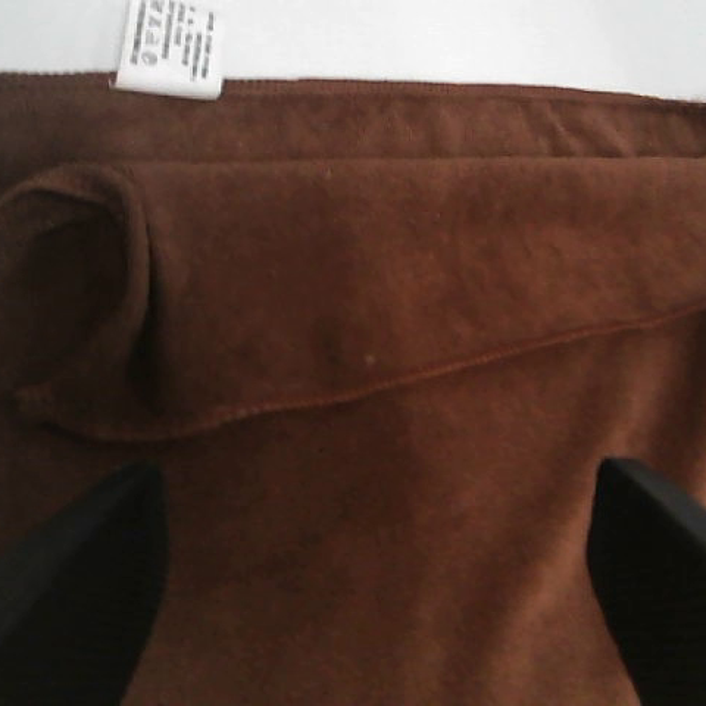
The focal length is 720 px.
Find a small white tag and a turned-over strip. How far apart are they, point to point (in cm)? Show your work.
Small white tag: at (168, 44), depth ≈ 19.0 cm
Turned-over strip: at (411, 294), depth ≈ 22.1 cm
Offset across the image ≈ 9.1 cm
Depth offset = 22.1 − 19.0 = 3.1 cm
Straight-line distance = √(offset across the image² + depth offset²) = √(9.1² + 3.1²) = 9.6 cm
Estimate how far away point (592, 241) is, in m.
0.262
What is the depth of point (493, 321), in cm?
23.5
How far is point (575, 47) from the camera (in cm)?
28.5
